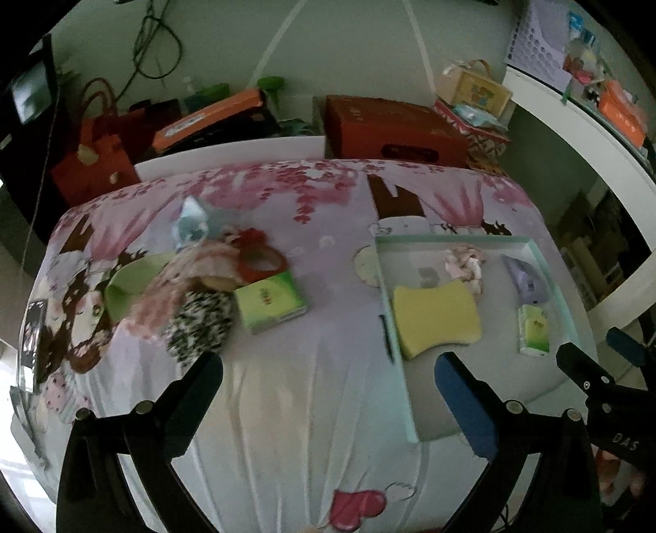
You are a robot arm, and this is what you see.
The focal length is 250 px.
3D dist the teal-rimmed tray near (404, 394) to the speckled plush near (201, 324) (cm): 19.6
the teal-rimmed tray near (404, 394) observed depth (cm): 19.8
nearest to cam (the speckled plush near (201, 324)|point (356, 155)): speckled plush near (201, 324)
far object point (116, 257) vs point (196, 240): point (116, 257)
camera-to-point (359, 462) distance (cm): 18.6
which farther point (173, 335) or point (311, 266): point (311, 266)
